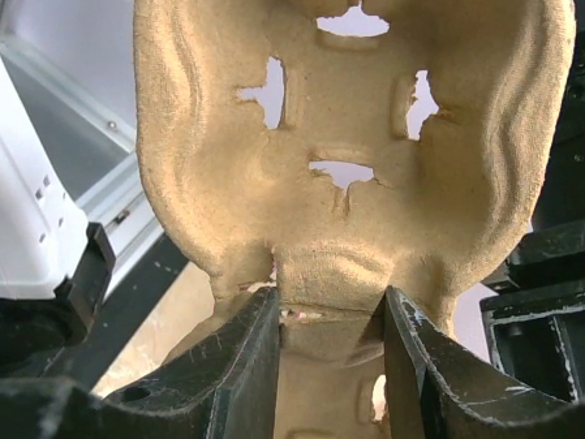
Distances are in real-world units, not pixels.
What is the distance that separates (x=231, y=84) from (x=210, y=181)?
0.029m

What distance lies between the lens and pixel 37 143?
298 mm

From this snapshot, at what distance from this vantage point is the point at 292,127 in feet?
0.541

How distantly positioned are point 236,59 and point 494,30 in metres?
0.071

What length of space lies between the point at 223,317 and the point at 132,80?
0.530 m

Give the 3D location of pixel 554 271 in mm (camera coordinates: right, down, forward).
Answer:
(89, 18, 166)

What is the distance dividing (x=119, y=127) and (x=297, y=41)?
533 mm

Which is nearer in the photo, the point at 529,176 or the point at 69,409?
the point at 69,409

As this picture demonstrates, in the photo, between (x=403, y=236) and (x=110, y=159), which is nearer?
(x=403, y=236)

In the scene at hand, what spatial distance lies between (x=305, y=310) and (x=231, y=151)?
0.053 m

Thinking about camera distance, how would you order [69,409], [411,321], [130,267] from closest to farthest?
[69,409] < [411,321] < [130,267]

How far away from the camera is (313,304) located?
0.149 metres

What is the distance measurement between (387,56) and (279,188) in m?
0.052

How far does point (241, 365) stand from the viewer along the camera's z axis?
8.9 cm

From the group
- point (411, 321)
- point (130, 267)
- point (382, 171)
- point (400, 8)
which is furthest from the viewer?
point (130, 267)

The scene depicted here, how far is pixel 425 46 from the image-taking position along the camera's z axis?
0.485ft

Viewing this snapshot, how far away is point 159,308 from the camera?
1.793 ft

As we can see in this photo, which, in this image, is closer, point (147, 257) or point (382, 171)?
point (382, 171)

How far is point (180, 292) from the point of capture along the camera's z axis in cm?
57.2

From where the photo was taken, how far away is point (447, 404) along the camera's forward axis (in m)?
0.065

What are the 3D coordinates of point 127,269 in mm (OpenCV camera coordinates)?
(-172, 52, 550)

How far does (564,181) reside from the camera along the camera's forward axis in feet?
0.583

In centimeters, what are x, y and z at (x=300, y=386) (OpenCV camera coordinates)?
(0.2, 5.2, 15.8)
